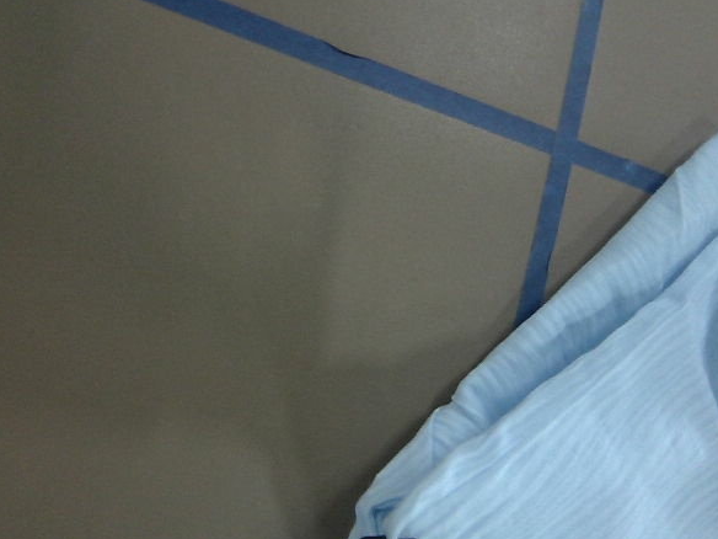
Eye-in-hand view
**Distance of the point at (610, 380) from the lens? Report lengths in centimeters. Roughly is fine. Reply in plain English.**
Looks like 22 cm.

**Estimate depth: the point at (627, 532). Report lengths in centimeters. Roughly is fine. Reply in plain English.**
It's roughly 21 cm from the lens.

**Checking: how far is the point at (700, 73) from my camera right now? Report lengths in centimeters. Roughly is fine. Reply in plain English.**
Depth: 24 cm.

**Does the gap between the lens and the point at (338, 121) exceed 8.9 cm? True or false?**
True

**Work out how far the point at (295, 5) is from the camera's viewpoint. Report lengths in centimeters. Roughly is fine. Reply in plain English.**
That's 20 cm.

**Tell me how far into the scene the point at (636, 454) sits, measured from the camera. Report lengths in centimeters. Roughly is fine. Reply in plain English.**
The camera is 22 cm from the point at (636, 454).

